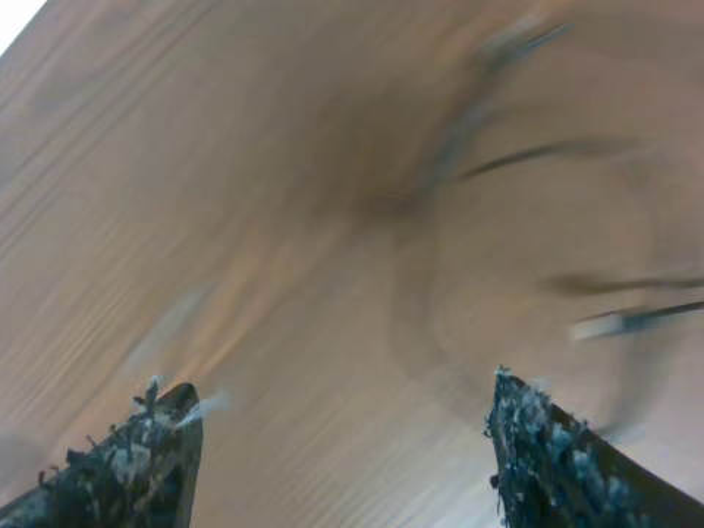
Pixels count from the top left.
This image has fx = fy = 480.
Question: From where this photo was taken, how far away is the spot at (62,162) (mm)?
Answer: 370 mm

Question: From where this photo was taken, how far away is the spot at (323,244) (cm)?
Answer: 29.5 cm

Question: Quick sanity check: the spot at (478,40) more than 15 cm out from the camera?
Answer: yes

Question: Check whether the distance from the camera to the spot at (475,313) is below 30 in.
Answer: yes

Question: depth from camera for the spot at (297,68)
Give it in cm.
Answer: 32.1 cm

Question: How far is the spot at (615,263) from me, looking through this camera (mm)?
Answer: 246 mm

